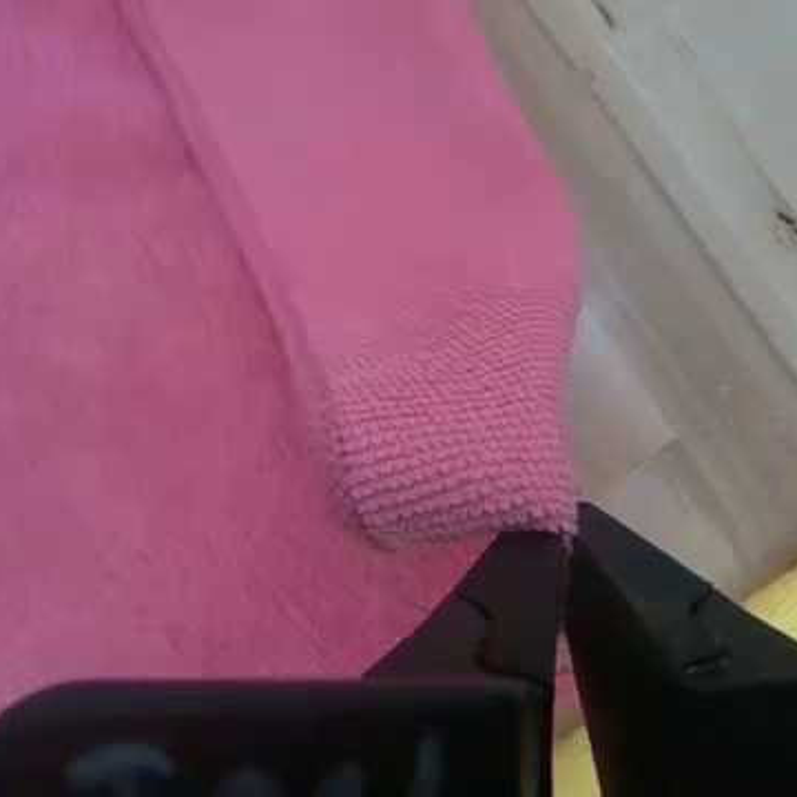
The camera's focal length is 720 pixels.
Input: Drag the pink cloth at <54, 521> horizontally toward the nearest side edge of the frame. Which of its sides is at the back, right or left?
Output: Right.
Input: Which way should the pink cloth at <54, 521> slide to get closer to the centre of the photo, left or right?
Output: Right.
